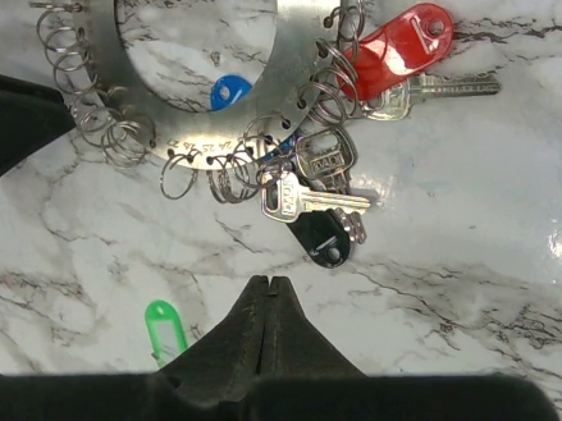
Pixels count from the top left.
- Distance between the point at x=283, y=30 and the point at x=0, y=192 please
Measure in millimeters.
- 219 mm
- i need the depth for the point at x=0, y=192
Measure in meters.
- 0.320 m
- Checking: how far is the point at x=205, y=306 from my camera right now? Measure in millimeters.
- 277 mm
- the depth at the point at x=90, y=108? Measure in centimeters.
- 26.8 cm
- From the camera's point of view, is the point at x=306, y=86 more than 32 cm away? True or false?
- false
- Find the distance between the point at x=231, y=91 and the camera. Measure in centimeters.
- 23.0 cm
